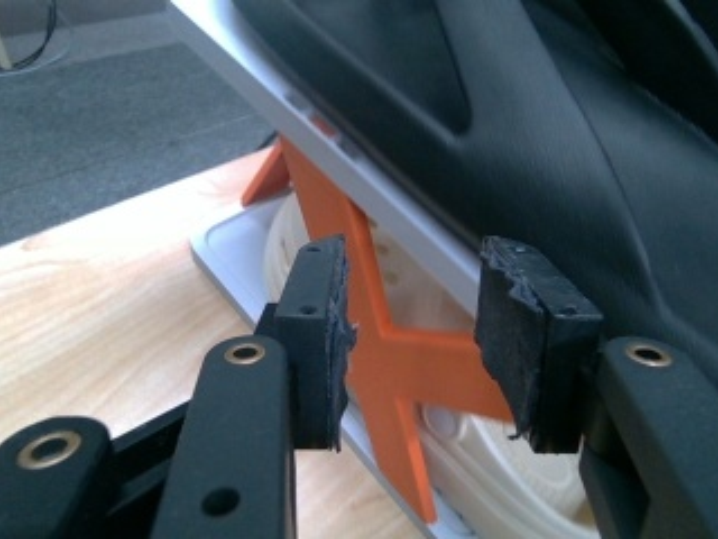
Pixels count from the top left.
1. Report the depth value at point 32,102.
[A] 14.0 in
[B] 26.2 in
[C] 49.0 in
[C]
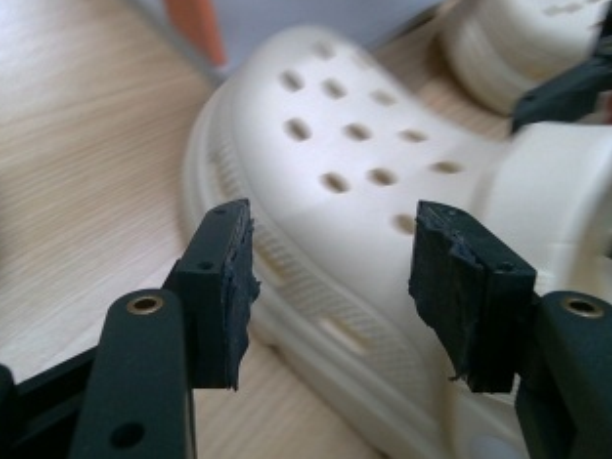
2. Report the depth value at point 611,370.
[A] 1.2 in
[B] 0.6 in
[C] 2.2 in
[C]
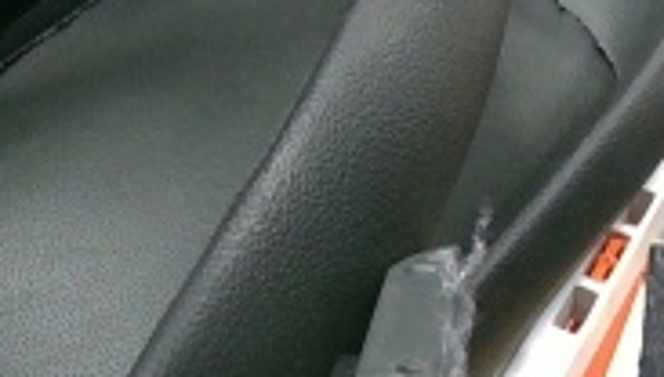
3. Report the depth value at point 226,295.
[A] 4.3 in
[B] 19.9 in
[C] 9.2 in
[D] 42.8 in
[A]
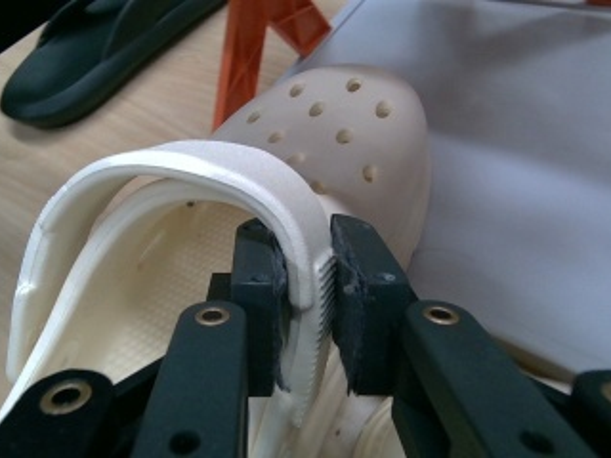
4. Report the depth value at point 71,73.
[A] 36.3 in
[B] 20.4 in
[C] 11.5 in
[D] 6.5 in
[C]
